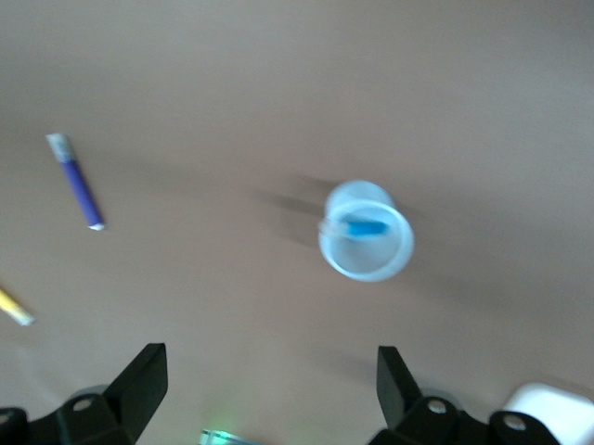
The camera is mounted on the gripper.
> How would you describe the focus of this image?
The image is rather soft and blurry, particularly around the objects on the surface.
> What's the distance to the cup @ [367, 255] from the camera position?
0.434 metres
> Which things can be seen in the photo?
Markers, a cup, gripper fingers, a green-edged object and a white object
> What's the z-distance of the surface at [483, 20] from the camera?
0.372 metres
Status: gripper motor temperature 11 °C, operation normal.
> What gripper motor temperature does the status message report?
11 °C
> Find the distance between the marker @ [368, 225] and the camera.
0.424 metres
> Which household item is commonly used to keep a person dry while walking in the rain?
An umbrella
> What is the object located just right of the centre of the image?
A light blue cup
